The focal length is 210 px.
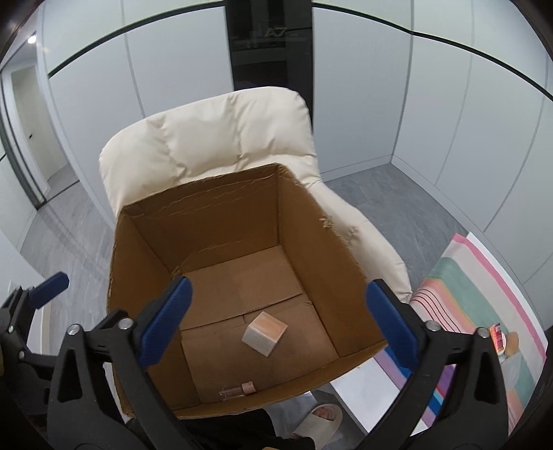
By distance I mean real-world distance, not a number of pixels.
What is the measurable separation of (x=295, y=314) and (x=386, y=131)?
4.452 ft

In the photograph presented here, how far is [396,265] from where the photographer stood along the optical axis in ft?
1.028

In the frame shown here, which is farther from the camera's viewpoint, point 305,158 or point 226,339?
point 305,158

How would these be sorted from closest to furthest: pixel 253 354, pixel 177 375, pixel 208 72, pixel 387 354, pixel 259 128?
pixel 177 375, pixel 387 354, pixel 253 354, pixel 259 128, pixel 208 72

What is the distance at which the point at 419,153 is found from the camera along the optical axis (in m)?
1.182

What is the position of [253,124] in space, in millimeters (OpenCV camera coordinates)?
(-55, -215, 455)

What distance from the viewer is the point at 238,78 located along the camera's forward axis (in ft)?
2.330

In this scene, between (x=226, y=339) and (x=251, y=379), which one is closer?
(x=251, y=379)

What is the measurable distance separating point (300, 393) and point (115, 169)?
0.496 meters

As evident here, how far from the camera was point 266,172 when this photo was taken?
34.1cm

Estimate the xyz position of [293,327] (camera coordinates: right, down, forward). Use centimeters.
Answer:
(3.0, 20.0, 35.3)

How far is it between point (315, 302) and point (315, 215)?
0.609 ft

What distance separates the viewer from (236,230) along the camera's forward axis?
1.366 ft

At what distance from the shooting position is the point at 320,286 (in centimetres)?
31.8

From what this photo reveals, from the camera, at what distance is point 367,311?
199mm

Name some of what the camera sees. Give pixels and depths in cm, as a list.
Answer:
- cardboard box [311,221]: 28.6 cm
- small orange carton [264,332]: 29.3 cm

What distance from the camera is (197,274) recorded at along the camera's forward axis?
17.10 inches

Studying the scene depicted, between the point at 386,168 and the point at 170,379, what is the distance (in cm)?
167.0
